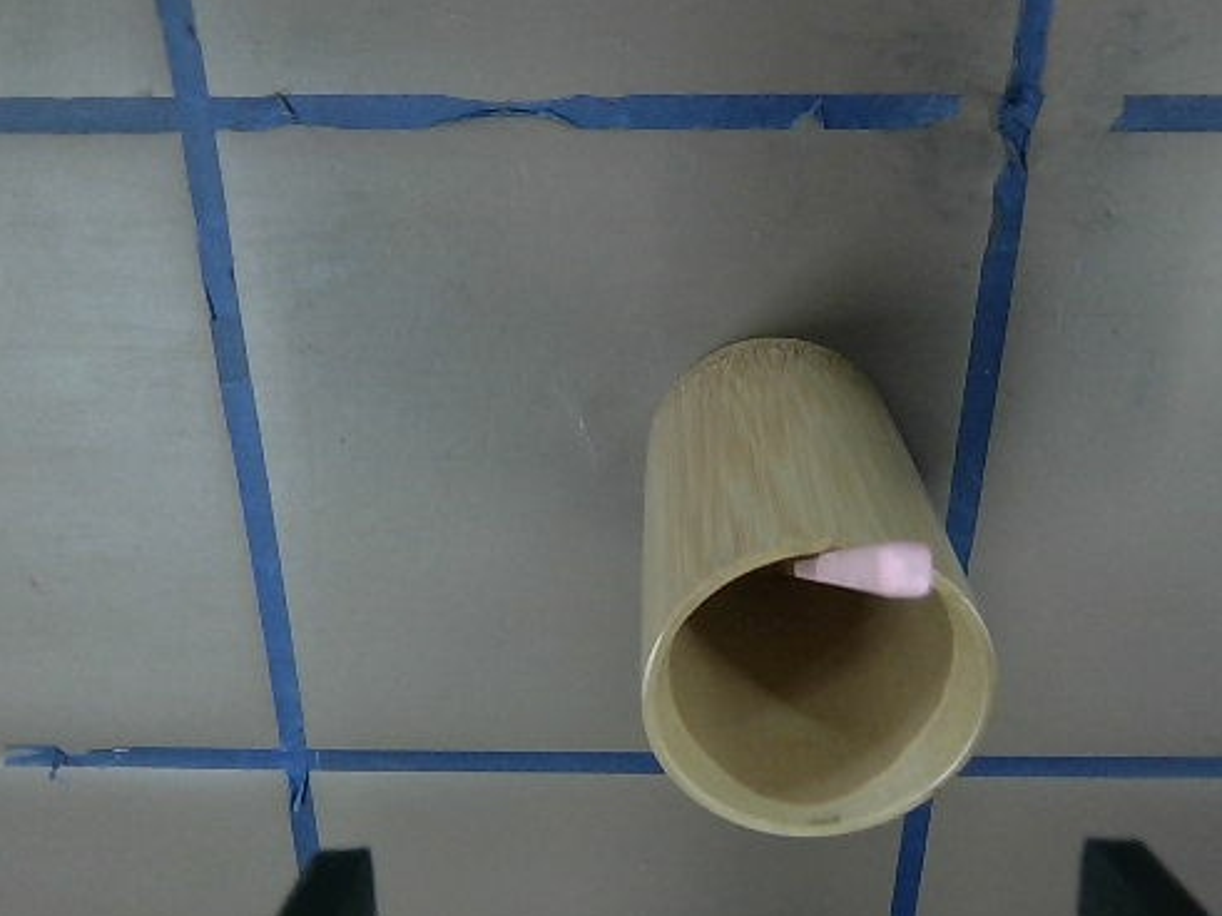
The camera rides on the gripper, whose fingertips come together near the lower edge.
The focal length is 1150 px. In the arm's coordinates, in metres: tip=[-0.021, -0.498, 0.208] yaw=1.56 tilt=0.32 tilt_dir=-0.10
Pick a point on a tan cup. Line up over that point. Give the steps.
Tan cup: pixel (810, 708)
Where the gripper would land: (699, 458)
Error right in the picture ≈ 0.031 m
Error up in the picture ≈ -0.072 m
Picture right, in the arm's axes = (cos(yaw), sin(yaw)) = (cos(1.56), sin(1.56)) = (0.011, 1.000)
Picture up, in the arm's axes = (-sin(yaw), cos(yaw)) = (-1.000, 0.011)
Move = error right × picture right + error up × picture up = 0.031 × (0.011, 1.000) + (-0.072) × (-1.000, 0.011) = (0.072, 0.030) m
New position = tip + move = (-0.021, -0.498) + (0.072, 0.030) = (0.051, -0.468) m
Distance to move = √(0.072² + 0.030²) = 0.078 m
Lined up before the move (within 0.02 m)? 0.078 ≥ 0.02, so no
